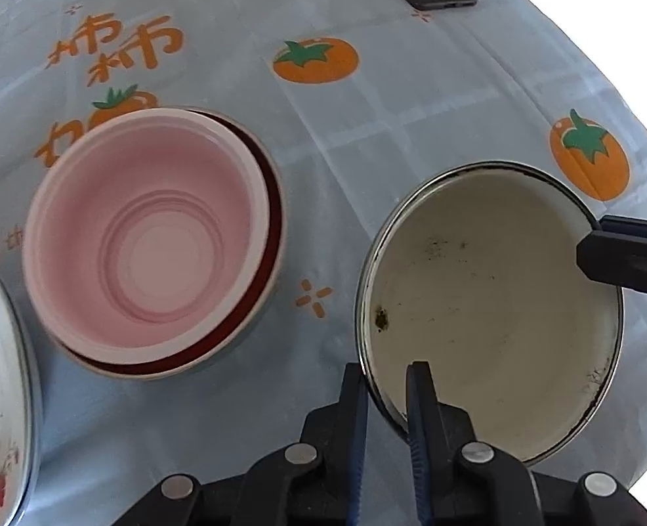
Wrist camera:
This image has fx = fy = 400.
Input: The pink bowl at (148, 245) from the point at (239, 444), distance?
Output: About 114 mm.
Input: Compute the depth of the point at (313, 524) in camera coordinates.
Output: About 66 mm.
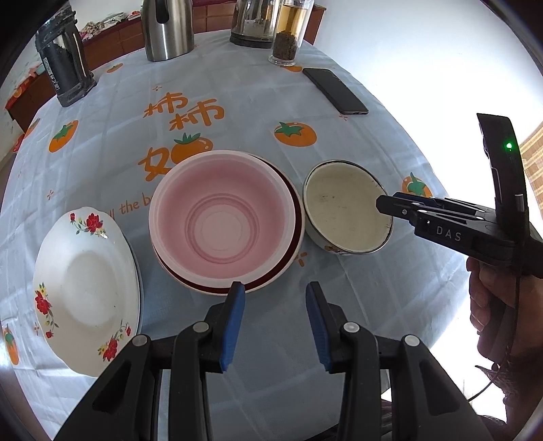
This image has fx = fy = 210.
Input: The point at (158, 71) from the pink plastic bowl at (221, 221), distance?
Output: About 412 mm.
Input: Compute the depth of the pink plastic bowl at (221, 221) in camera coordinates.
Output: About 204 mm.
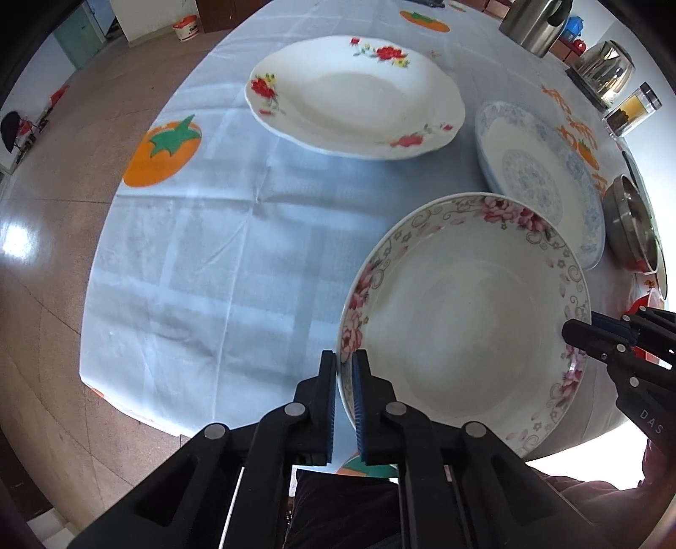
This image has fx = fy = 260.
Input: The point at (184, 214) from the red-flowered white plate at (355, 97), distance?
Output: About 171 mm.
Input: Compute the depth of the red-flowered white plate at (355, 97) in camera coordinates.
Output: About 181 mm.
